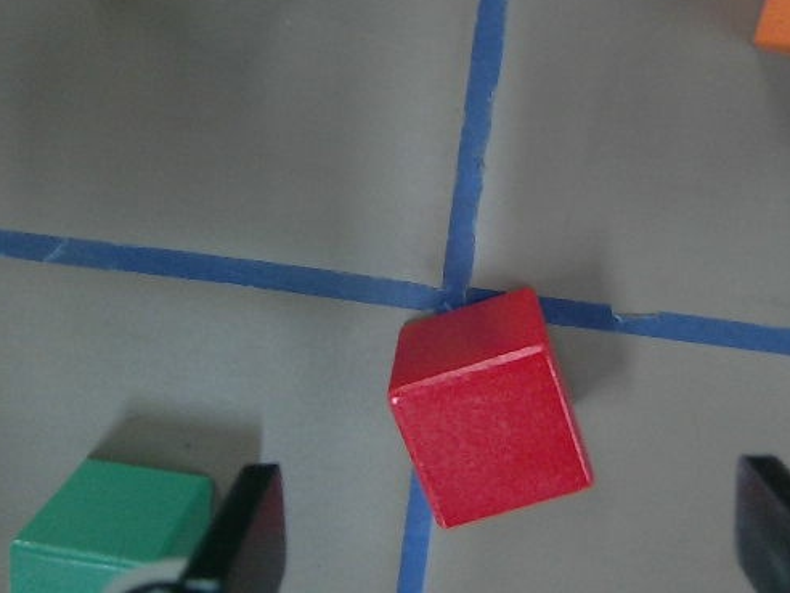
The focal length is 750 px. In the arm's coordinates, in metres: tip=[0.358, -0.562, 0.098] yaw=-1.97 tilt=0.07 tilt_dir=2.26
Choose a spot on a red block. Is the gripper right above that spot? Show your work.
Red block: at (480, 407)
Where the gripper would land: (497, 377)
Offset right in the image ~ -0.005 m
Offset up in the image ~ -0.010 m
Image right, in the arm's axes = (cos(yaw), sin(yaw)) = (cos(-1.97), sin(-1.97)) = (-0.389, -0.921)
Image up, in the arm's axes = (-sin(yaw), cos(yaw)) = (0.921, -0.389)
Move = offset right * image right + offset up * image up = -0.005 * (-0.389, -0.921) + (-0.010) * (0.921, -0.389) = (-0.007, 0.008) m
New position = tip + move = (0.358, -0.562) + (-0.007, 0.008) = (0.351, -0.554) m
Distance to move = sqrt((-0.007)**2 + 0.008**2) = 0.011 m
Lined up (within 0.02 m)? 0.011 < 0.02, so yes
